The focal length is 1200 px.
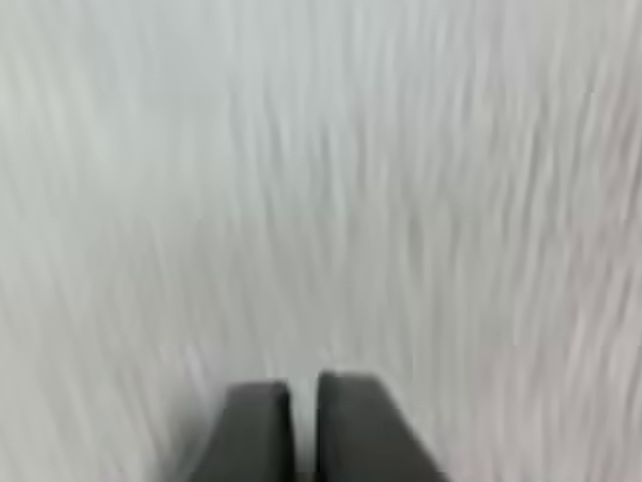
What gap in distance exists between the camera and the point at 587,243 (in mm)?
144

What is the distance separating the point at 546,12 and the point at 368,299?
4.1 cm

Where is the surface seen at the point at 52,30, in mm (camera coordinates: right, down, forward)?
(-38, -30, 168)

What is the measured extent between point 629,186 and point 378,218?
0.099 ft

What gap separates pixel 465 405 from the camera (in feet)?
0.491

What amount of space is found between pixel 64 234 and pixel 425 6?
2.35 inches

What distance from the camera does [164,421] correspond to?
0.160 meters

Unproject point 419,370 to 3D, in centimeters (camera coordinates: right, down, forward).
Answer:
(1.2, 1.6, 15.1)

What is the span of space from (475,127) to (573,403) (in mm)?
35

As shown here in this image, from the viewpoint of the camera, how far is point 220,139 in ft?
0.523

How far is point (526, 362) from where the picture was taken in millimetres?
146

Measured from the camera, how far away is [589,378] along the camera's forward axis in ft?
0.470

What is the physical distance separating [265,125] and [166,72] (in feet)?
0.054

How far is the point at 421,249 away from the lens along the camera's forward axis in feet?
0.495

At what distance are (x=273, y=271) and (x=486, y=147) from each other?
1.26 inches

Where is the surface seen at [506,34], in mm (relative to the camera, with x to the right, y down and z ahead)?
(22, -25, 147)

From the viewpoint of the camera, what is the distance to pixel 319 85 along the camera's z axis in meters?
0.155

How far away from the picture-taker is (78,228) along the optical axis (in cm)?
16.7
